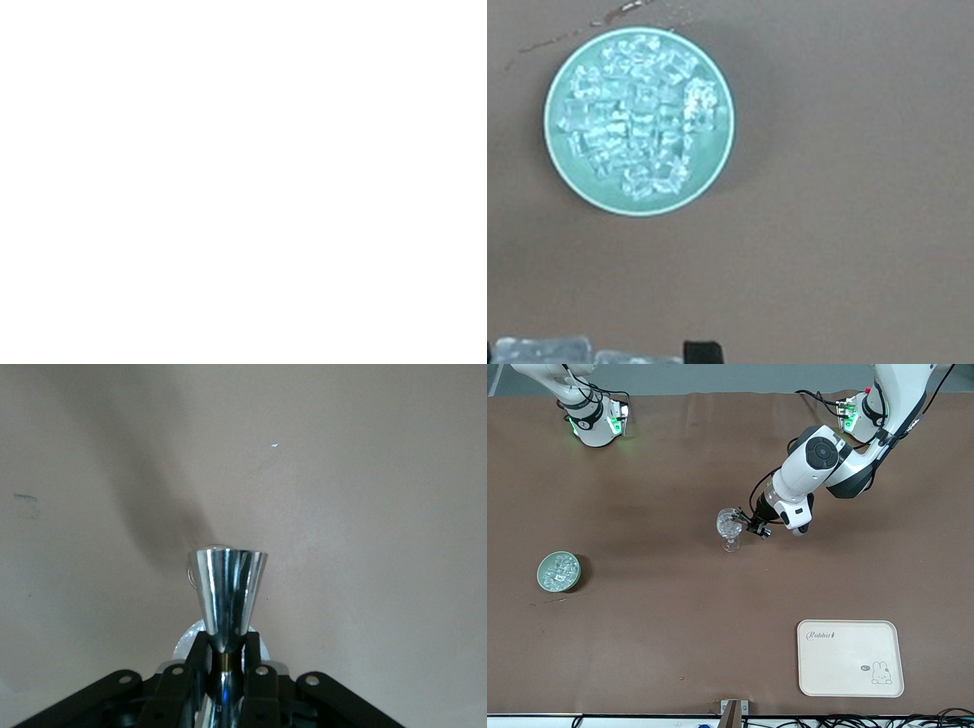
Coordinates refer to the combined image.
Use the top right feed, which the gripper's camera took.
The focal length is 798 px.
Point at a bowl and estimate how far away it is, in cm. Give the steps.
Position in the image: (640, 124)
Endpoints: (543, 122), (734, 122)
Apparent span = 734 - 543 = 191 px
Real span: about 13.7 cm
Depth = focal length * real span / apparent span = 798 * 13.7 / 191 = 57.2 cm
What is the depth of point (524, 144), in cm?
62.1
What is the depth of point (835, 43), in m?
0.609
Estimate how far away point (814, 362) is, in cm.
63.6
